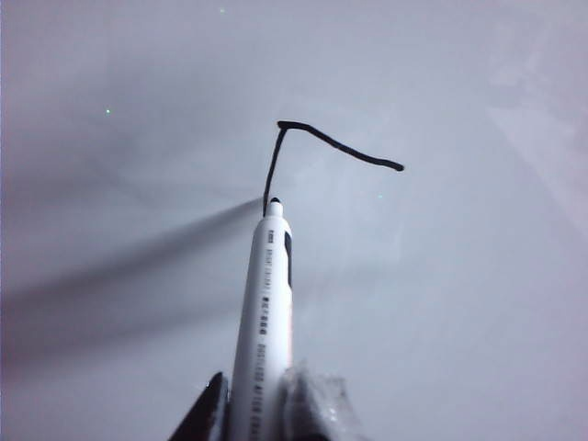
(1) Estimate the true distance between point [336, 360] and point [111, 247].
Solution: approx. 13.9 cm
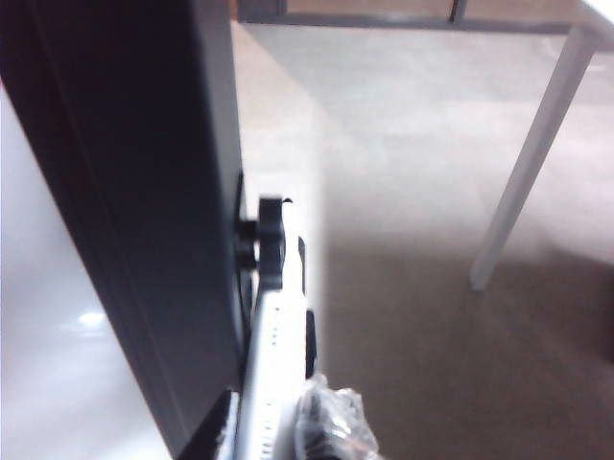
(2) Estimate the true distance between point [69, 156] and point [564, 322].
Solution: approx. 139.9 cm
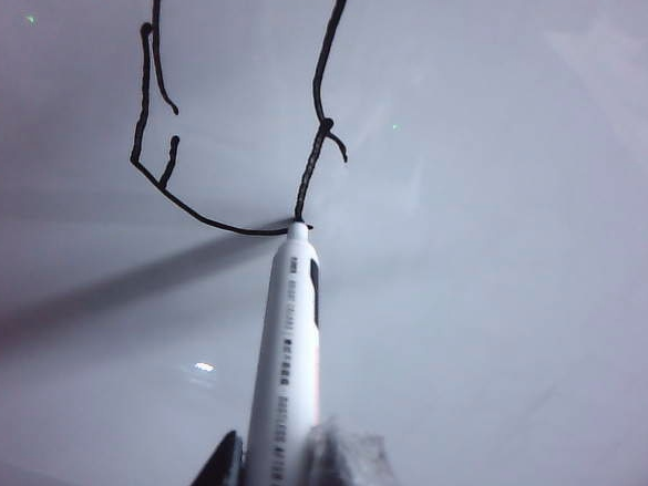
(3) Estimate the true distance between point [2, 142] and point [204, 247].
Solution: approx. 8.0 cm
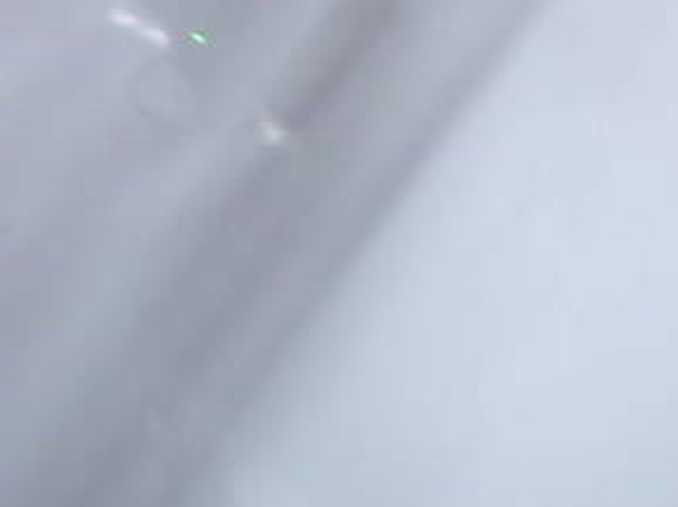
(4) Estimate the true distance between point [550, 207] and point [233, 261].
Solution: approx. 15.7 cm
